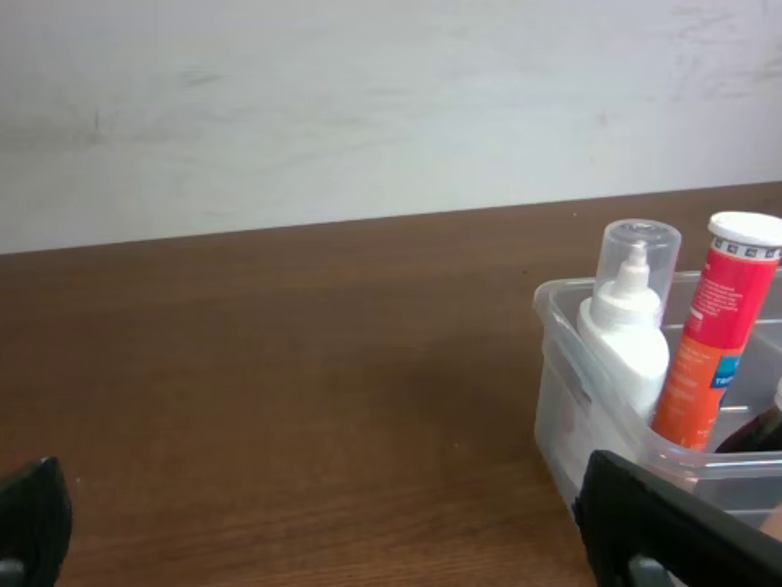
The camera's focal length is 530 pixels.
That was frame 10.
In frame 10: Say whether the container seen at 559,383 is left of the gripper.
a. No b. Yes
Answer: a
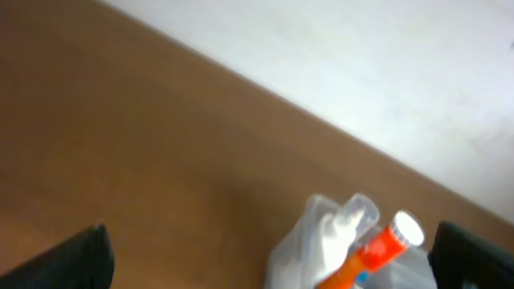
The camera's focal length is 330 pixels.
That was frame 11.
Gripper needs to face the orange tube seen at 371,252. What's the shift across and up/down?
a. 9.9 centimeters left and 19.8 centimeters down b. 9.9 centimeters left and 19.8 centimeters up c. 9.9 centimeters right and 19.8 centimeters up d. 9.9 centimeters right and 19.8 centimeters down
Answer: d
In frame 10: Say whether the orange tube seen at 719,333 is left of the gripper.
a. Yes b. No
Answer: b
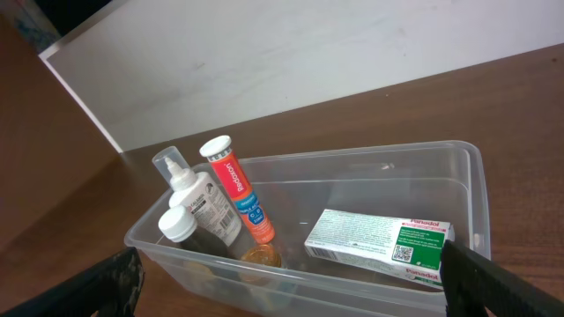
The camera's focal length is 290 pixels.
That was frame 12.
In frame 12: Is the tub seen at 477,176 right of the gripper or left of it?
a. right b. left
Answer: a
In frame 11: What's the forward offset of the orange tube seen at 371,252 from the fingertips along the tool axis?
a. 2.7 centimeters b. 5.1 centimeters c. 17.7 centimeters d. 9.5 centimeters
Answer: c
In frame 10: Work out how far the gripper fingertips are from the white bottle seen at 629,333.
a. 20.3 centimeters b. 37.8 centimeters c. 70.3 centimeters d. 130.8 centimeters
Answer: a
